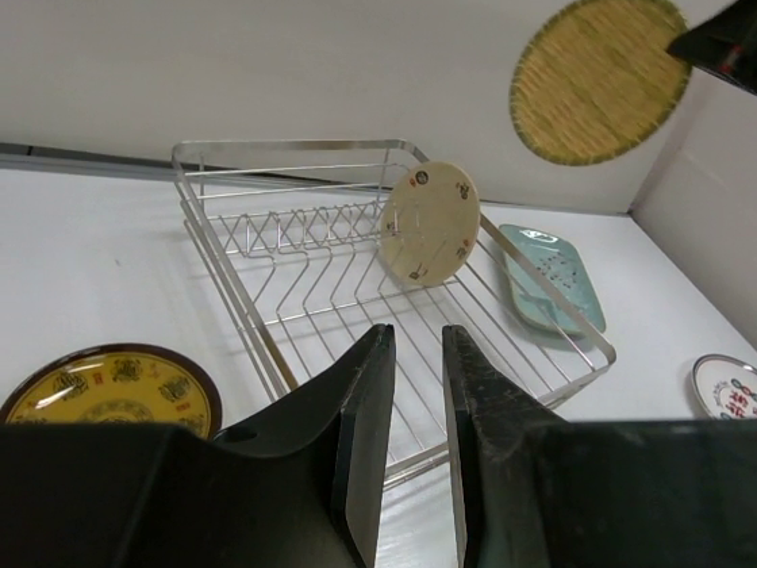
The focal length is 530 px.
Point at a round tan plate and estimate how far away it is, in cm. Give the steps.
Position in the image: (430, 218)
Edge pixels: (430, 162), (430, 286)
Apparent size = 286 - 162 = 124 px
Physical size: about 14.7 cm
Depth = focal length * physical size / apparent size = 530 * 14.7 / 124 = 62.8 cm
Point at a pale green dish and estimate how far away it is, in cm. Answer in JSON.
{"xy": [548, 252], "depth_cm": 80.4}
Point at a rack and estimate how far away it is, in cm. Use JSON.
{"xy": [284, 231], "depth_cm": 65.8}
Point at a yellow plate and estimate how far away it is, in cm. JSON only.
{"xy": [118, 383], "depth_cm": 43.2}
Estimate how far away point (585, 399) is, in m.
0.616
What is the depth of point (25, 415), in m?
0.384
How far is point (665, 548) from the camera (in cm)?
2.9
